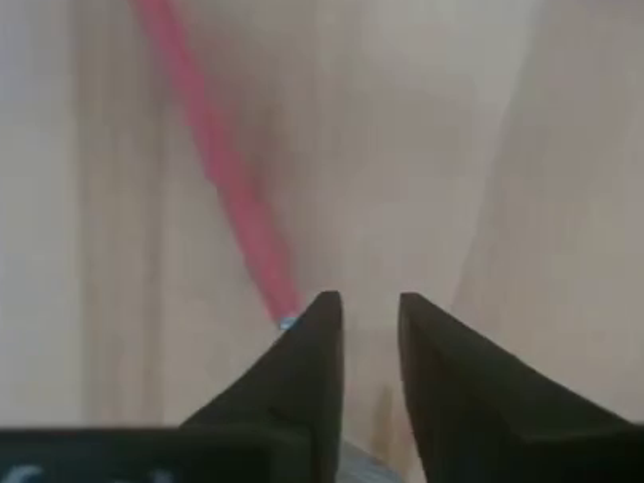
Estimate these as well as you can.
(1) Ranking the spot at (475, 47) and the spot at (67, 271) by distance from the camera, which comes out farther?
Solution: The spot at (67, 271)
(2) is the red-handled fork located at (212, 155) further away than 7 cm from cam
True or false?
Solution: True
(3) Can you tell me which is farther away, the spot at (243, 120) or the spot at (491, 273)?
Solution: The spot at (491, 273)
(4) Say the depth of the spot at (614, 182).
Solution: 15.4 cm
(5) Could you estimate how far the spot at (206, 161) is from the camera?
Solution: 14.2 cm
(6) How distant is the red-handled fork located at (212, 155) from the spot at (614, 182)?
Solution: 11.9 cm
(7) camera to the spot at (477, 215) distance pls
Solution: 15.5 cm
